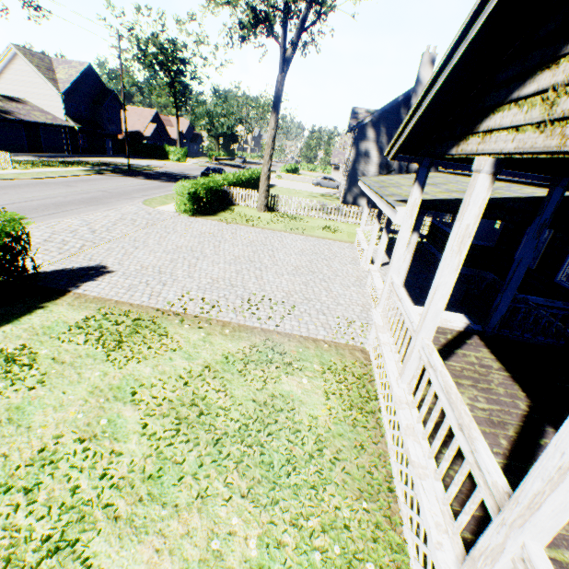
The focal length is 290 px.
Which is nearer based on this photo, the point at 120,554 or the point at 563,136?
the point at 563,136

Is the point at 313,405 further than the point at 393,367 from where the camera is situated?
Yes

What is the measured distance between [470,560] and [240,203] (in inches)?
861

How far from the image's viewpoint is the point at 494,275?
10822 millimetres

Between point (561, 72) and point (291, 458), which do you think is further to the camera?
point (291, 458)

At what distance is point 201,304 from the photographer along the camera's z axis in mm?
8404

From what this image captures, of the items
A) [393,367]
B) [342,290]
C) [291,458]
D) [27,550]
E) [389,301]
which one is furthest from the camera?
[342,290]

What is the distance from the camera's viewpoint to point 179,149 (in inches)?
1931

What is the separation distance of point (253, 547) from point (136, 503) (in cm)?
157

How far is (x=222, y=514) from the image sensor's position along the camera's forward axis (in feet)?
12.3

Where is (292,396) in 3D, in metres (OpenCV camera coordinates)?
(0.16, 2.16, 5.69)

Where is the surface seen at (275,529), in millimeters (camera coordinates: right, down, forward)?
(-104, 3043, 3675)

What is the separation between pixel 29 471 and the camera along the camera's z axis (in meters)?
3.94

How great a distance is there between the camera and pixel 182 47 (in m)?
39.5

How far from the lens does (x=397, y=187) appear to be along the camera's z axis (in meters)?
9.98

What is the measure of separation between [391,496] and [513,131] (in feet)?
15.7

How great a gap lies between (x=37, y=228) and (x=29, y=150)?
1257 inches

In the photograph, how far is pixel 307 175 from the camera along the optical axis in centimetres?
6320

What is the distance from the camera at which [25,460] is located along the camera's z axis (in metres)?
4.06

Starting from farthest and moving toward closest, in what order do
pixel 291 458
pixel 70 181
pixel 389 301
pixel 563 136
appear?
pixel 70 181
pixel 389 301
pixel 291 458
pixel 563 136

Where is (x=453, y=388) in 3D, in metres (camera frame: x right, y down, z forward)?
(1.92, 1.17, 3.32)

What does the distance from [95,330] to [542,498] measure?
7656mm

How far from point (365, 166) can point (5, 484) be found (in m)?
27.5
